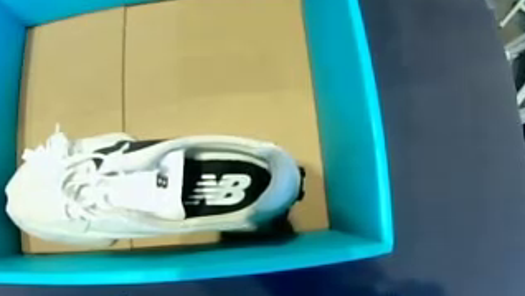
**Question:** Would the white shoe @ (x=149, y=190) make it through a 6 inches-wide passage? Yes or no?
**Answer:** yes

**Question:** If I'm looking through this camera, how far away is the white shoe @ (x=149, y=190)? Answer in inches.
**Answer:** 9.9 inches

